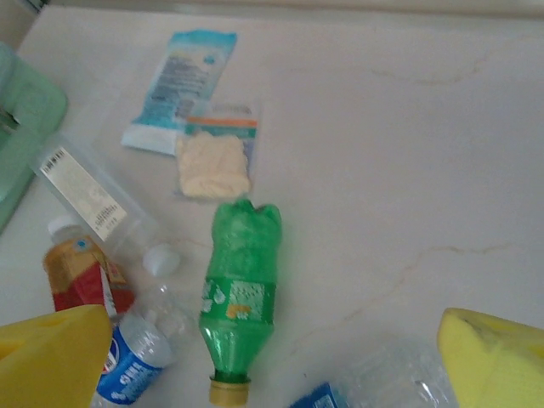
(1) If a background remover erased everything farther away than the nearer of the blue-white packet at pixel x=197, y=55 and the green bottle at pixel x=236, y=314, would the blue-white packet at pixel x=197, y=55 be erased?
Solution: yes
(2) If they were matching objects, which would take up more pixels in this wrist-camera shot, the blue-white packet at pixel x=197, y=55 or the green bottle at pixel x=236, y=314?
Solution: the green bottle
